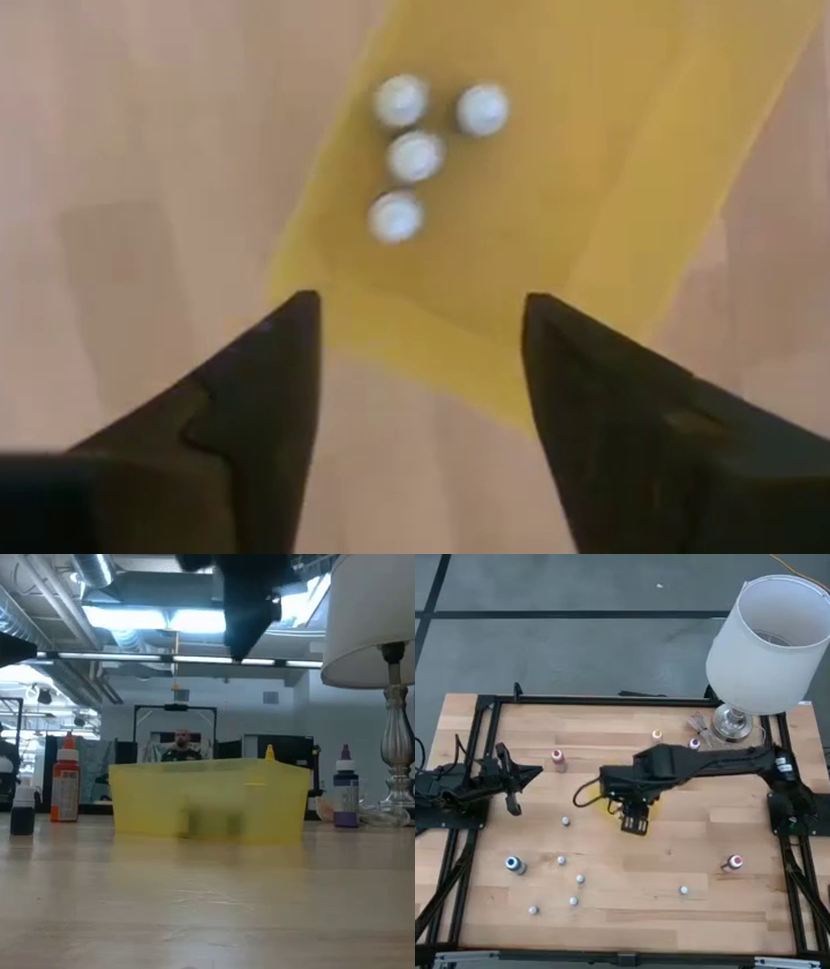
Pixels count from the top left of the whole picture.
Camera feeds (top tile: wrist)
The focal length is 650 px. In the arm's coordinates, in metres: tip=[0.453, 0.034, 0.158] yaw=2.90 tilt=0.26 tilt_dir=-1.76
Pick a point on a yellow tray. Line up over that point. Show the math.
Yellow tray: pixel (569, 129)
Where the gripper would land: (403, 246)
Offset right in the image ≈ 0.069 m
Offset up in the image ≈ 0.046 m
Image right, in the arm's axes = (cos(yaw), sin(yaw)) = (cos(2.90), sin(2.90)) = (-0.971, 0.239)
Image up, in the arm's axes = (-sin(yaw), cos(yaw)) = (-0.239, -0.971)
Move = offset right × image right + offset up × image up = 0.069 × (-0.971, 0.239) + 0.046 × (-0.239, -0.971) = (-0.078, -0.028) m
Target = tip + move = (0.453, 0.034) + (-0.078, -0.028) = (0.375, 0.006) m
Length of the move = √((-0.078)² + (-0.028)²) = 0.083 m
Lined up to begin with (within 0.02 m)? 0.083 ≥ 0.02, so no
